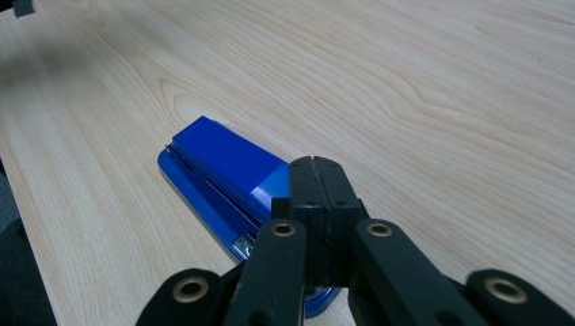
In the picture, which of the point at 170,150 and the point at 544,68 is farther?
the point at 544,68

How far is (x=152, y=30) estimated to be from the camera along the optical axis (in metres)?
0.304

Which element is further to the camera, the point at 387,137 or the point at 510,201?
the point at 387,137

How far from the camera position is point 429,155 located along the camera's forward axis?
0.181 metres

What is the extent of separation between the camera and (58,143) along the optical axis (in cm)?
21.8

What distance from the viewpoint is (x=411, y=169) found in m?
0.177

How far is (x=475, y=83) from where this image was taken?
0.215m

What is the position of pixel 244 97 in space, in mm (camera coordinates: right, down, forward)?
(-33, -51, 230)

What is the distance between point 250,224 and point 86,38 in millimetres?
298

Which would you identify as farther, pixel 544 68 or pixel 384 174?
pixel 544 68

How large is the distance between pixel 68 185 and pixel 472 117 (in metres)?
0.273

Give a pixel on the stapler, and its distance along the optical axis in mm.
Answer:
(224, 170), 155 mm

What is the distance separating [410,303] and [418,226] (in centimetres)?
11.9

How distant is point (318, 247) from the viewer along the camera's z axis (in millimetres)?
80

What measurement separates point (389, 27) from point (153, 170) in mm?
234

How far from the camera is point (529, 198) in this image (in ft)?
0.521

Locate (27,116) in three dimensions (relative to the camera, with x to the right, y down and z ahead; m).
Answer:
(-0.213, -0.038, 0.241)

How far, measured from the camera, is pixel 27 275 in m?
0.230
